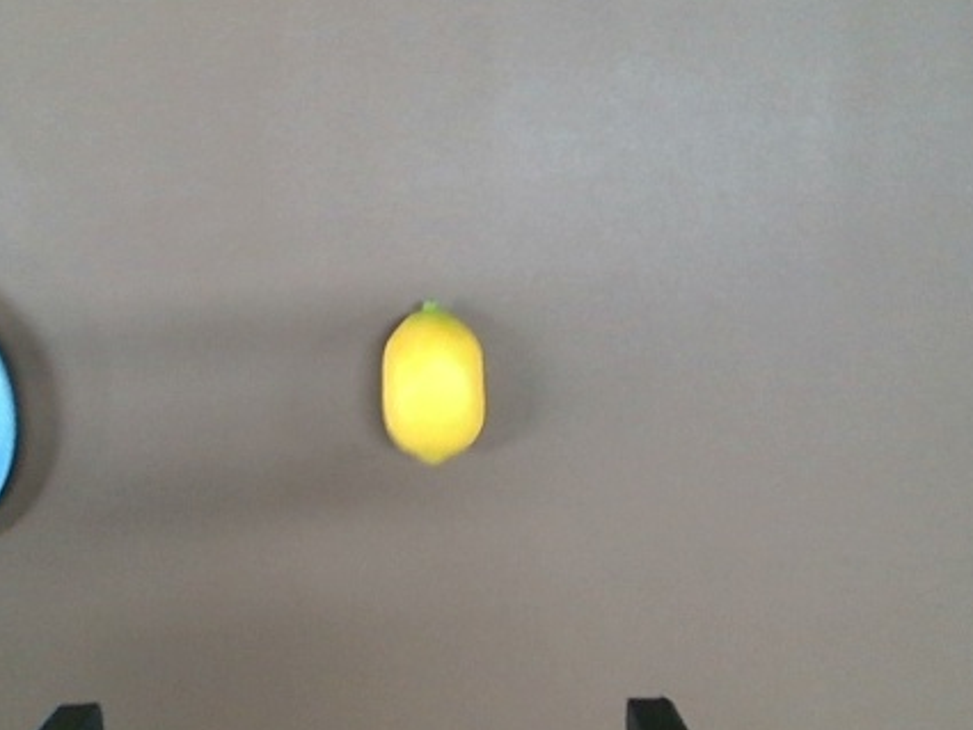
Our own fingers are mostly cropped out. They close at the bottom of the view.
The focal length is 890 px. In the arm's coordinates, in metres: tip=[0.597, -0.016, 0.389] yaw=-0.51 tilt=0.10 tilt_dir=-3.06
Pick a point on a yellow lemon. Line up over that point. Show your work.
Yellow lemon: at (433, 399)
Where the gripper would land: (450, 398)
Error right in the image ≈ -0.009 m
Error up in the image ≈ 0.000 m
Image right, in the arm's axes = (cos(yaw), sin(yaw)) = (cos(-0.51), sin(-0.51)) = (0.873, -0.488)
Image up, in the arm's axes = (-sin(yaw), cos(yaw)) = (0.488, 0.873)
Move = error right · image right + error up · image up = -0.009 · (0.873, -0.488) + 0.000 · (0.488, 0.873) = (-0.008, 0.004) m
Target = tip + move = (0.597, -0.016) + (-0.008, 0.004) = (0.589, -0.012) m
Distance to move = √((-0.008)² + 0.004²) = 0.009 m
Lined up to begin with (within 0.02 m)? 0.009 < 0.02, so yes
